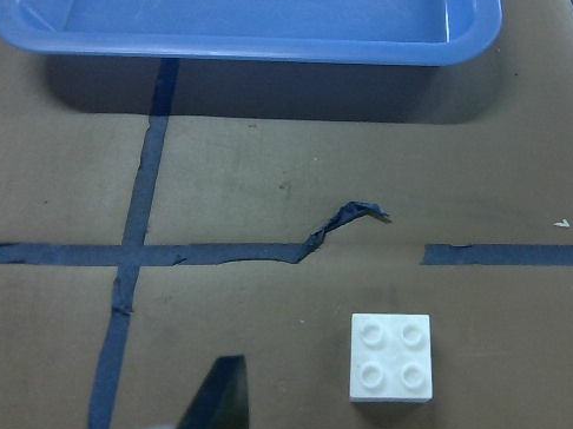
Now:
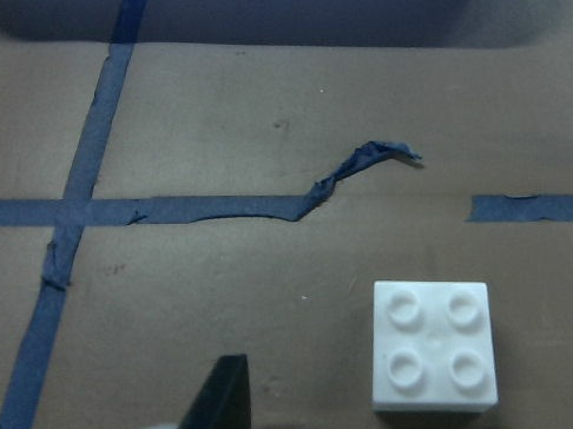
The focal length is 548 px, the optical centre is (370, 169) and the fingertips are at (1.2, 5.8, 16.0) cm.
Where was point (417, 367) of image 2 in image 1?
[379, 374]
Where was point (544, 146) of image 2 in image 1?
[480, 206]
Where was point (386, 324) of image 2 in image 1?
[359, 344]
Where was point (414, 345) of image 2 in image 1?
[378, 359]
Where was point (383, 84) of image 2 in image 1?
[362, 154]
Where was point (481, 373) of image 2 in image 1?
[422, 378]
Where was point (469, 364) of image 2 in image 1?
[414, 372]
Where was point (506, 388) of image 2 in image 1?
[442, 385]
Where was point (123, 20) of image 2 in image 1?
[158, 95]
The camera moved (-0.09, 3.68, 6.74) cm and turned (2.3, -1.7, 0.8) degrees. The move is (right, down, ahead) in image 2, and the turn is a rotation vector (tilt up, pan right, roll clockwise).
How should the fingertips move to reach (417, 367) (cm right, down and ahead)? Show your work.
In image 1: (379, 374)
Lens distortion: small
Without the rotation = (379, 374) rotated by (-2.3, 1.7, -0.8) degrees = (399, 399)
Parallax in y = 399 − 367 = 32 px
Pixels from centre = 399 − 169 = 230 px
Depth = (focal length × move down − pixels from centre × move ahead) ÷ parallax = (548 × 3.68 − 230 × 6.74) ÷ 32 = (2016.64 − 1550.2) ÷ 32 = 466.44 ÷ 32 = 14.6 cm
Right of the camera = (x − centre x) × depth ÷ focal length = (417 − 370) × 14.6 ÷ 548 = 1.3 cm
Down from the camera = (y − centre y) × depth ÷ focal length = (367 − 169) × 14.6 ÷ 548 = 5.3 cm
From the fingertips = (right, down, depth) − fingertips = (1.3, 5.3, 14.6) − (1.2, 5.8, 16.0) = (0.1, -0.5, -1.4) cm
If I closed now, would that point be between the fingertips? yes
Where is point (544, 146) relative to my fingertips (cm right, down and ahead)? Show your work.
In image 1: (480, 206)
Lens distortion: small
Without the rotation = (480, 206) rotated by (-2.3, 1.7, -0.8) degrees = (498, 227)
Parallax in y = 227 − 146 = 81 px
Pixels from centre = 227 − 169 = 58 px
Depth = (focal length × move down − pixels from centre × move ahead) ÷ parallax = (548 × 3.68 − 58 × 6.74) ÷ 81 = (2016.64 − 390.92) ÷ 81 = 1625.72 ÷ 81 = 20.1 cm
Right of the camera = (x − centre x) × depth ÷ focal length = (544 − 370) × 20.1 ÷ 548 = 6.4 cm
Down from the camera = (y − centre y) × depth ÷ focal length = (146 − 169) × 20.1 ÷ 548 = -0.8 cm
From the fingertips = (right, down, depth) − fingertips = (6.4, -0.8, 20.1) − (1.2, 5.8, 16.0) = (5.2, -6.6, 4.1) cm
If I closed now, would that point be between the fingertips? no
